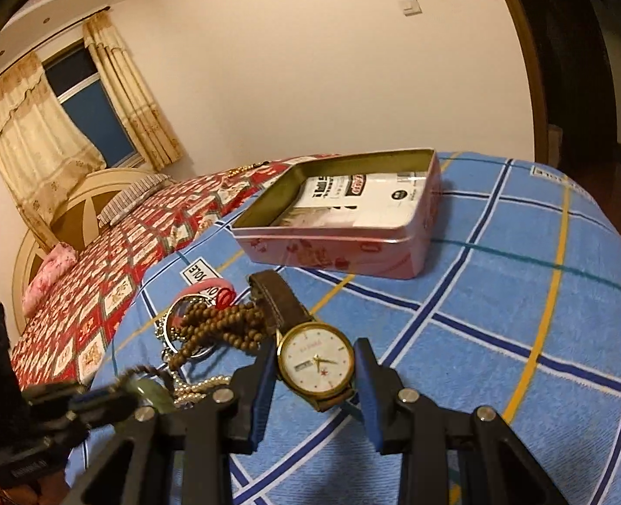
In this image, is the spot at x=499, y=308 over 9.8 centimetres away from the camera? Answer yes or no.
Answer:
yes
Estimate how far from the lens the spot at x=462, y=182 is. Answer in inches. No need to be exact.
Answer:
10 inches
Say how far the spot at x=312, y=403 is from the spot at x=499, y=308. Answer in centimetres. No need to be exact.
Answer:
13 centimetres
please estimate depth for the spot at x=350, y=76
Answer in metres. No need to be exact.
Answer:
1.17 metres
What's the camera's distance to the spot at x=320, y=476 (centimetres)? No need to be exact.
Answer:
10 centimetres
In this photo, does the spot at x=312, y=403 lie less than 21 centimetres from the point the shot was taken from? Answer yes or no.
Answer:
yes
